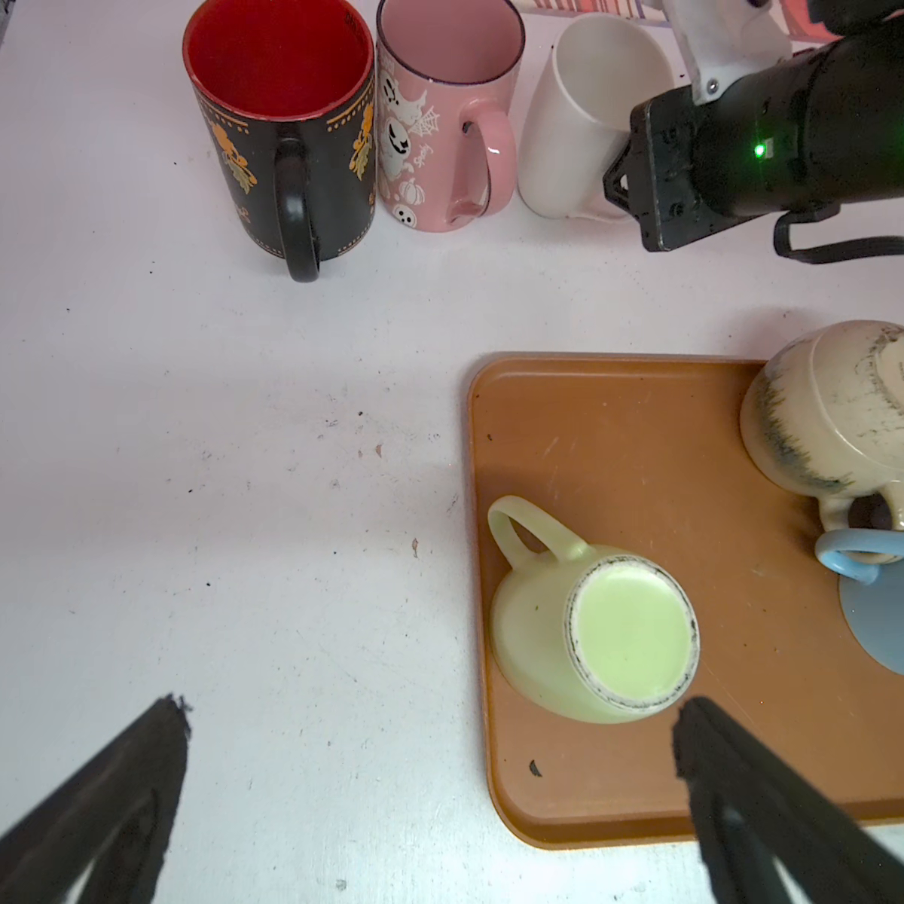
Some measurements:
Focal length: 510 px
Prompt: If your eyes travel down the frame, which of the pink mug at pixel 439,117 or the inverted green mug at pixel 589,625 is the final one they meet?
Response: the inverted green mug

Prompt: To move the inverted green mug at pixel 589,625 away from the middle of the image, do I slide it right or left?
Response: right

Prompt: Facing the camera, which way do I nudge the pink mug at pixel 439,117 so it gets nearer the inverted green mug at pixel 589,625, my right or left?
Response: left

